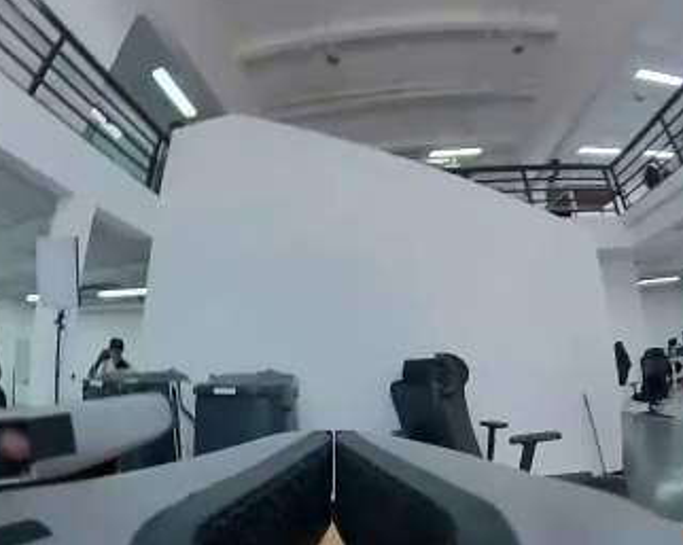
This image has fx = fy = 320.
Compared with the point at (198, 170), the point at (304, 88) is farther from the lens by 2.6 m.
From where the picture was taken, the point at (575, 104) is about 4.5 m away.
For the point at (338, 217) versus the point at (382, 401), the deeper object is the point at (338, 217).
